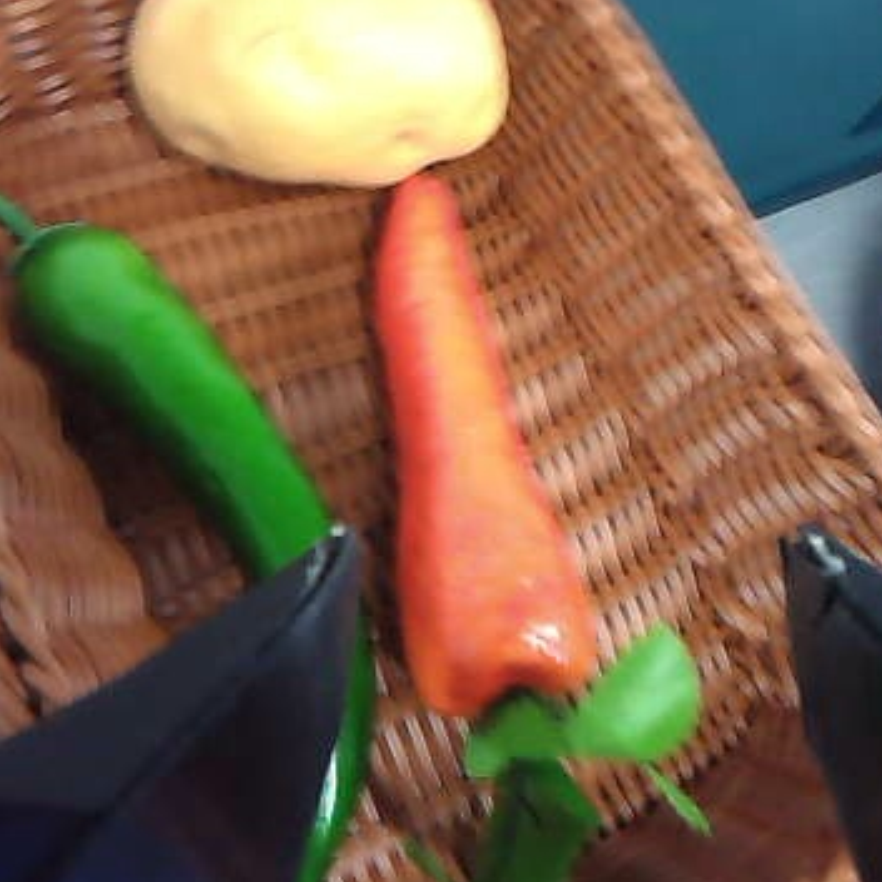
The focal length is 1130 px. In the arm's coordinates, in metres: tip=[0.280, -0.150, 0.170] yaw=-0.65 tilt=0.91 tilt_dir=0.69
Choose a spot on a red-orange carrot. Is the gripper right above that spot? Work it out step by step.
Red-orange carrot: at (497, 612)
Spot straight below the gripper: (386, 779)
Offset right in the image ≈ 0.015 m
Offset up in the image ≈ 0.026 m
Image right, in the arm's axes = (cos(yaw), sin(yaw)) = (cos(-0.65), sin(-0.65)) = (0.796, -0.605)
Image up, in the arm's axes = (-sin(yaw), cos(yaw)) = (0.605, 0.796)
Move = offset right × image right + offset up × image up = 0.015 × (0.796, -0.605) + 0.026 × (0.605, 0.796) = (0.028, 0.012) m
Target = tip + move = (0.280, -0.150) + (0.028, 0.012) = (0.308, -0.138) m
Length of the move = √(0.028² + 0.012²) = 0.030 m
Lined up (within 0.02 m)? 0.030 ≥ 0.02, so no
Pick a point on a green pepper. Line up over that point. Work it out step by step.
Green pepper: at (96, 299)
Spot straight below the gripper: (386, 779)
Offset right in the image ≈ -0.077 m
Offset up in the image ≈ 0.090 m
Image right, in the arm's axes = (cos(yaw), sin(yaw)) = (cos(-0.65), sin(-0.65)) = (0.796, -0.605)
Image up, in the arm's axes = (-sin(yaw), cos(yaw)) = (0.605, 0.796)
Move = offset right × image right + offset up × image up = -0.077 × (0.796, -0.605) + 0.090 × (0.605, 0.796) = (-0.007, 0.118) m
Target = tip + move = (0.280, -0.150) + (-0.007, 0.118) = (0.273, -0.032) m
Length of the move = √((-0.007)² + 0.118²) = 0.118 m
Lined up already (within 0.02 m)? 0.118 ≥ 0.02, so no
